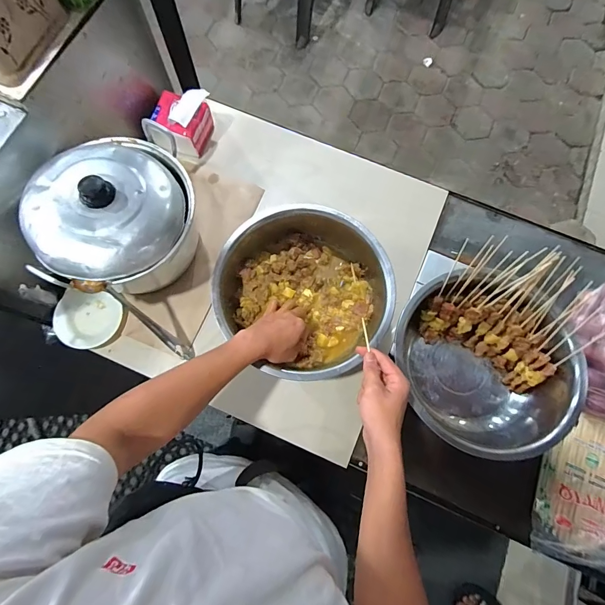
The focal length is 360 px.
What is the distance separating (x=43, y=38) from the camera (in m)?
0.535

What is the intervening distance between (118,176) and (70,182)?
67 millimetres

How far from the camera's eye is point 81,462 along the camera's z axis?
314 mm

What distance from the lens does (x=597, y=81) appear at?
2.022m

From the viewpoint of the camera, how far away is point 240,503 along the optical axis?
15.77 inches

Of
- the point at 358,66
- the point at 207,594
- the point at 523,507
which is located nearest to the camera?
the point at 207,594

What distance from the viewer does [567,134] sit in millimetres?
1934

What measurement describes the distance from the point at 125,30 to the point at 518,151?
1954 millimetres

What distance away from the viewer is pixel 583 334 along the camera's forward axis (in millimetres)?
663

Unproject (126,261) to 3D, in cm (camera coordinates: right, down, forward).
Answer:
(-25.8, -6.0, 53.2)

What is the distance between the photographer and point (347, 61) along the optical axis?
2.044m

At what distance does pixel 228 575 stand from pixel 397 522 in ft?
0.719

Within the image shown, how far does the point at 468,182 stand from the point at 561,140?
56.9 centimetres

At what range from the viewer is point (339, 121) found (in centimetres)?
194.7

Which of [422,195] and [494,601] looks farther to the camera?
[494,601]

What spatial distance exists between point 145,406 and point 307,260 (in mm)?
391

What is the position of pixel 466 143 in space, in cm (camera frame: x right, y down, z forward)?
(86.6, -83.7, 192.3)

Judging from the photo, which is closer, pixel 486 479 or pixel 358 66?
pixel 486 479

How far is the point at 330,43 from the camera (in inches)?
82.00

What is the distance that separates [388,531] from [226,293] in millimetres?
426

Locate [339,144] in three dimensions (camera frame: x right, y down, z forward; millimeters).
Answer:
(197, -832, 1916)

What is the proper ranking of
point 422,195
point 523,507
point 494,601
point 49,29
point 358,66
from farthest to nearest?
point 358,66
point 494,601
point 422,195
point 523,507
point 49,29

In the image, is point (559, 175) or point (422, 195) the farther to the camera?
point (559, 175)
